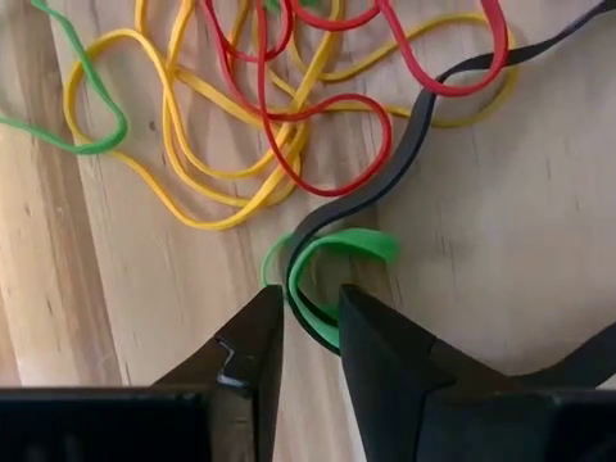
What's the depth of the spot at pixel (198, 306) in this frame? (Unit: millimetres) 138
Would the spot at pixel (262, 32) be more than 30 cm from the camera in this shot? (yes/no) No
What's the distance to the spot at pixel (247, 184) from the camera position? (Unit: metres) 0.132
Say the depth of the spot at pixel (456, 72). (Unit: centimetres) 11.9
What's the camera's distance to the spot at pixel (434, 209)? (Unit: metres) 0.125
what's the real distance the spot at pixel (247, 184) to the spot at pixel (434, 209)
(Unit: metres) 0.058
